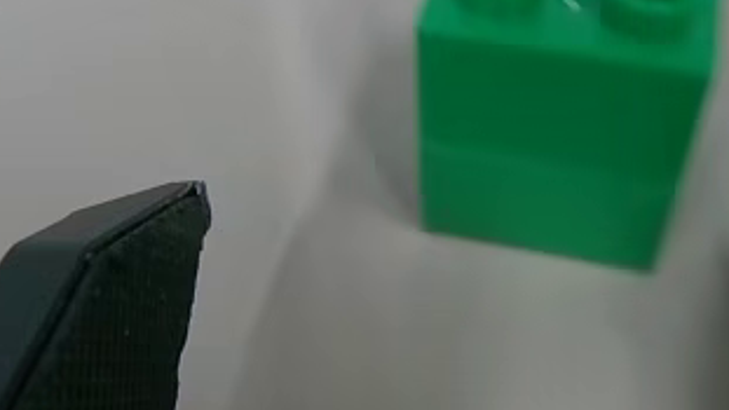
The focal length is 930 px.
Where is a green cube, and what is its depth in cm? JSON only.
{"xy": [575, 52], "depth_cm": 9.6}
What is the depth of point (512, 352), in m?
0.113
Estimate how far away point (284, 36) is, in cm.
14.5
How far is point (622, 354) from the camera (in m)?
0.113
